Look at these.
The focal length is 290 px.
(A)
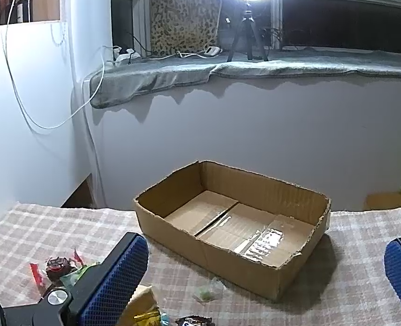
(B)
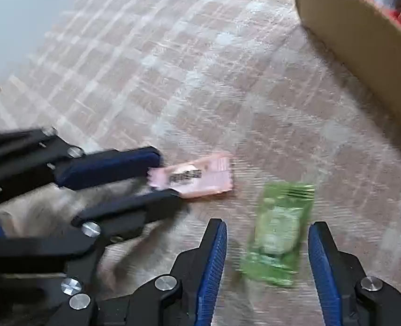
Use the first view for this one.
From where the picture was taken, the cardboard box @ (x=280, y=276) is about 11.1 inches away.
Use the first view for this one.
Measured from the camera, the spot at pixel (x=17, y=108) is 24.0 inches away.
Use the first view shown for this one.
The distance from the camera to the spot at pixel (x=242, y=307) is 12.2 inches.
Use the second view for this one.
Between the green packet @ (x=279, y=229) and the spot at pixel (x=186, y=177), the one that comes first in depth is the green packet @ (x=279, y=229).
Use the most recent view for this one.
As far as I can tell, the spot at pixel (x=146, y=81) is 7.9 inches from the camera.
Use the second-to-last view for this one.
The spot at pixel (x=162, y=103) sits 33.4 inches from the camera.
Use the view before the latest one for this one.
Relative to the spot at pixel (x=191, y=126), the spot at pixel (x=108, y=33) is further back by 7.1 inches.
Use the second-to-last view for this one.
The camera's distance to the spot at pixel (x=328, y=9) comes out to 50.1 inches.
